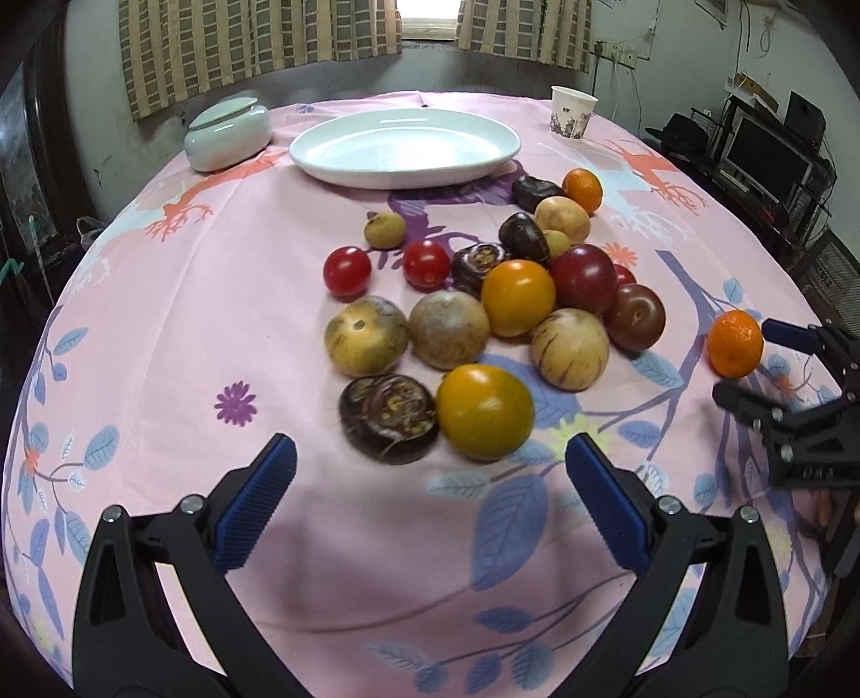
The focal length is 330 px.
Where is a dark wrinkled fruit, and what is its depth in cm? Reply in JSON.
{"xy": [386, 413], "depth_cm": 13.0}
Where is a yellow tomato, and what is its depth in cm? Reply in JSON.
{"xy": [517, 294], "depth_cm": 15.5}
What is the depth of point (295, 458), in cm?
10.8
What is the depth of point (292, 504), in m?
0.121
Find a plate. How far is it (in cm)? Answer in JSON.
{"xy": [389, 148], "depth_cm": 34.0}
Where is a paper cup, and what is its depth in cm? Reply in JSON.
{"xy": [571, 105], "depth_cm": 35.3}
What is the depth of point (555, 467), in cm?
13.2
